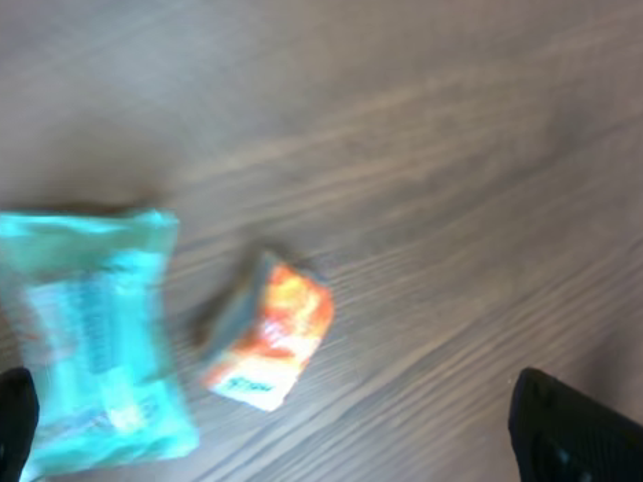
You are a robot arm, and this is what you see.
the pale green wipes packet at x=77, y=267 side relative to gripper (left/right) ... Left
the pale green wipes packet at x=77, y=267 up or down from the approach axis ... Down
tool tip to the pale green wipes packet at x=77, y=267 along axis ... 11 centimeters
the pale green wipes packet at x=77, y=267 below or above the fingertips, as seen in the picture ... Above
